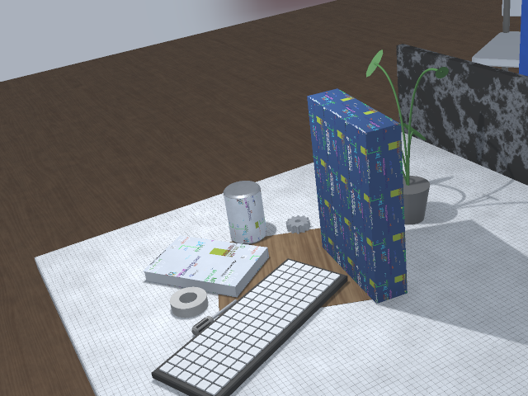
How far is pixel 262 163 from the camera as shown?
3.23 metres

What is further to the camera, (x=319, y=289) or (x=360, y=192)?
(x=319, y=289)

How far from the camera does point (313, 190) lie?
155.0cm

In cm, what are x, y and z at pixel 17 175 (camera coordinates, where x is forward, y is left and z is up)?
(348.6, 124.8, 11.5)

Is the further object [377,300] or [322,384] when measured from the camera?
[377,300]

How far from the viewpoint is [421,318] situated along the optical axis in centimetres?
109.9

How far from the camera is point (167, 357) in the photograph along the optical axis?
1.09 metres

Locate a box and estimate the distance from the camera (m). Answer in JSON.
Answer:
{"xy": [360, 191], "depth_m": 1.084}

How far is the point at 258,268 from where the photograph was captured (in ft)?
4.22

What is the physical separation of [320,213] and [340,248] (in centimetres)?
8.6

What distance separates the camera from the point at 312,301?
114.7 centimetres

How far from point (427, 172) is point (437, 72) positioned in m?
0.51

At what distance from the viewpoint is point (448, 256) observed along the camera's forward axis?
124.7cm

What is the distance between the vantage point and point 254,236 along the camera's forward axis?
1363mm

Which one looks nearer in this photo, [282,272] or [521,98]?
[282,272]

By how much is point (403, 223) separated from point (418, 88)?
2.190ft

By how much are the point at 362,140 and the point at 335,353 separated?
1.069 feet

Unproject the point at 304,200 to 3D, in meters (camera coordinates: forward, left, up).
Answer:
(1.512, -0.090, -0.006)
